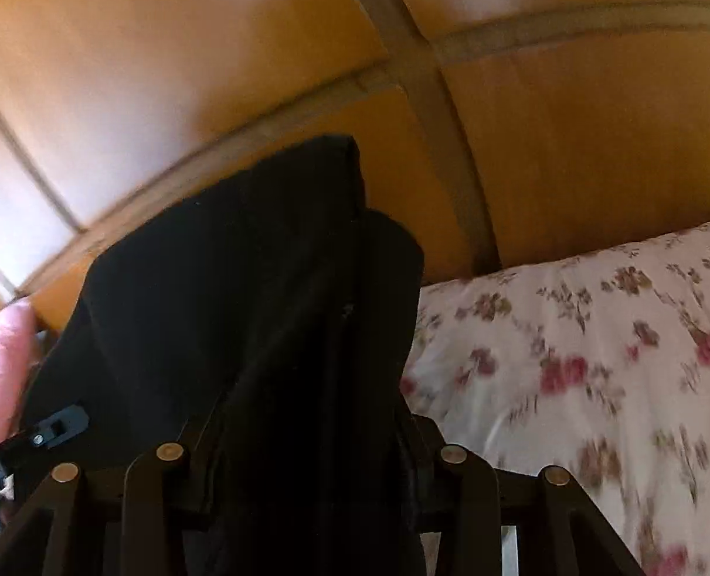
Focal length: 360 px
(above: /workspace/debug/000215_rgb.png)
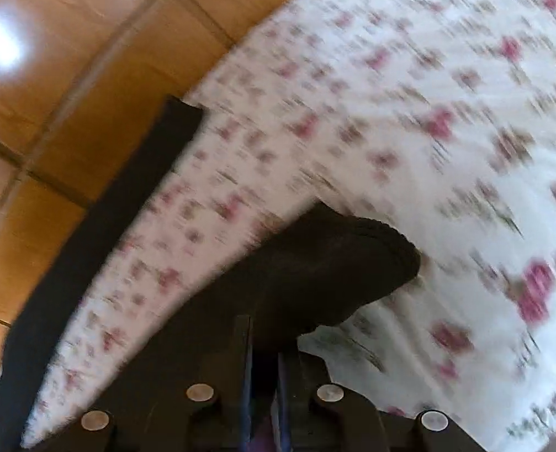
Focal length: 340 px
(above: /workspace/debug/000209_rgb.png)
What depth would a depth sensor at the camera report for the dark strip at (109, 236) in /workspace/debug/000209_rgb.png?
0.408 m.
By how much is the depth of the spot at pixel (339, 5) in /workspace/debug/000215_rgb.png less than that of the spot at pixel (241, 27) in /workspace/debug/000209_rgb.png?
0.379 m.
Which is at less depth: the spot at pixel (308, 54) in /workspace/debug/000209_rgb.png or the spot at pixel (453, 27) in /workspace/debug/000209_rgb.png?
The spot at pixel (453, 27) in /workspace/debug/000209_rgb.png.
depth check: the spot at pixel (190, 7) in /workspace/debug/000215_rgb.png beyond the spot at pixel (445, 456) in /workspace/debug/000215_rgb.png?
Yes.
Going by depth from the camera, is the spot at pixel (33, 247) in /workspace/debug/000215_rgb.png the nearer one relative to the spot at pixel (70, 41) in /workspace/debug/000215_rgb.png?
No.
